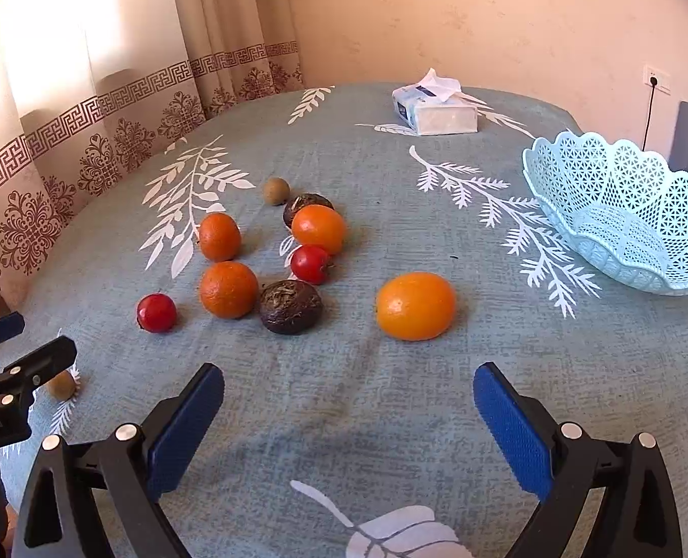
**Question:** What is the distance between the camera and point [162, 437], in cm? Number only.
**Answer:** 6.4

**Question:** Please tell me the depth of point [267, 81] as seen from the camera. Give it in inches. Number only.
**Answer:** 30.3

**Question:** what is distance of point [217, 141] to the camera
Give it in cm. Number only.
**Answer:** 48.4

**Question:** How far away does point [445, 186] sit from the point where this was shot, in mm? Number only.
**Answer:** 278

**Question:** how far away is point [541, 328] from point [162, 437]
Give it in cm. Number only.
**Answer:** 19.2

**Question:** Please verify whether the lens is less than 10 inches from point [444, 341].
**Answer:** yes

